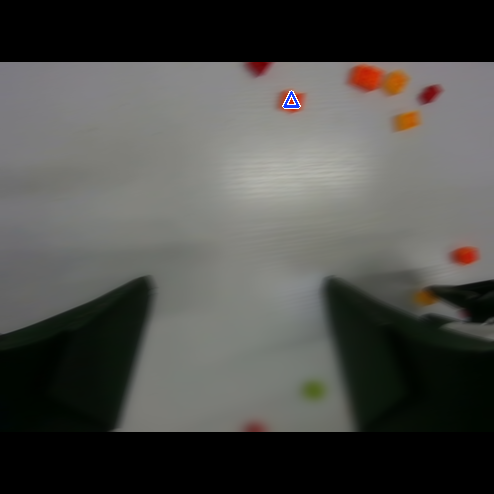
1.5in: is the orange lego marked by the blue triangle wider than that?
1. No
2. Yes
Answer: 1
